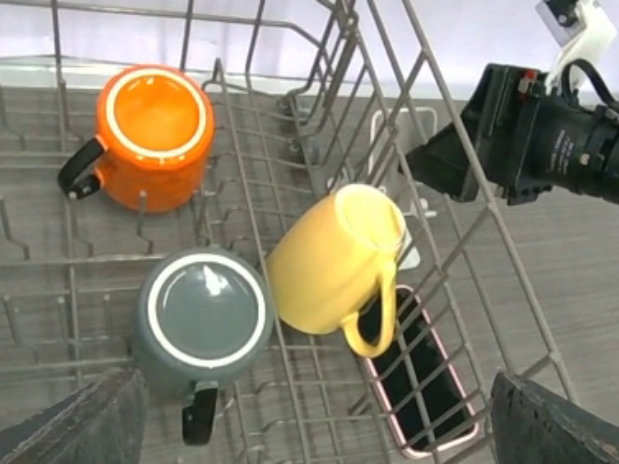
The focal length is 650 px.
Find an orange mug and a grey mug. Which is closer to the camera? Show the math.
Orange mug: pixel (150, 148), depth ≈ 45.6 cm
Grey mug: pixel (204, 305), depth ≈ 39.3 cm
Compare the depths: 39.3 < 45.6
Answer: grey mug
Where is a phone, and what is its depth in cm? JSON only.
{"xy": [442, 395], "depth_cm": 55.8}
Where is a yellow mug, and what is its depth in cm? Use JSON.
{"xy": [333, 260], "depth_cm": 43.9}
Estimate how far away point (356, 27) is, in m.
0.511
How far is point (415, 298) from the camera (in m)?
0.596
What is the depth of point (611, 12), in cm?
74.8
